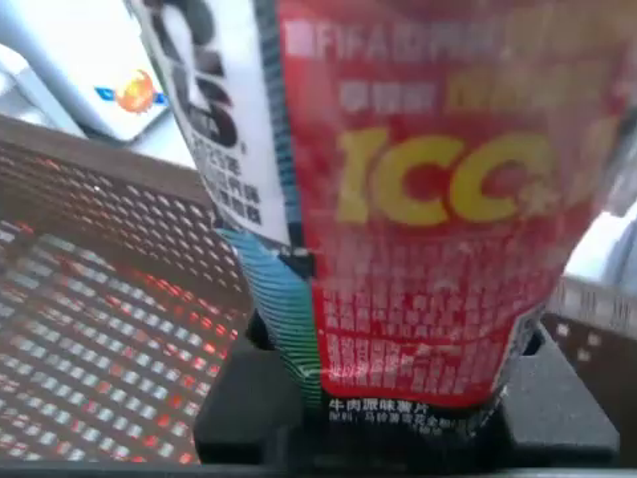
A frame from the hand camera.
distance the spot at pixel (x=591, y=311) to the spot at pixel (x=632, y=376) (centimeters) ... 3.0
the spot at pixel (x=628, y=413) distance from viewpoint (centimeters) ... 16.2
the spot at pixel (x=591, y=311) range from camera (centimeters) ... 15.7
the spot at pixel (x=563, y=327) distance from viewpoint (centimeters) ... 16.2
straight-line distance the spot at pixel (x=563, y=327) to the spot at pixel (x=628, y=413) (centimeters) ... 4.4
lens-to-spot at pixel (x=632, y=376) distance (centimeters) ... 15.7
